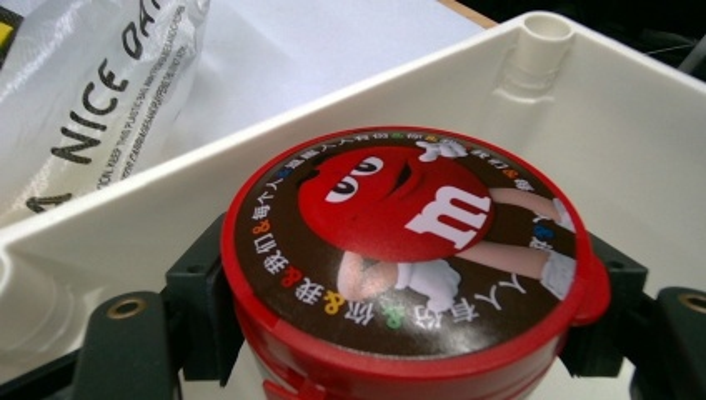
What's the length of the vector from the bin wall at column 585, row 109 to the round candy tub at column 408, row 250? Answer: About 11.2 cm.
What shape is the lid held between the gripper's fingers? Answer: Round
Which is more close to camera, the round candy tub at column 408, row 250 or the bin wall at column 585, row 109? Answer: The round candy tub.
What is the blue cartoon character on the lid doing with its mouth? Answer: The cartoon character is red, not blue, and it is smiling.
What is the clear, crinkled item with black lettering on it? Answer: It is a plastic bag.
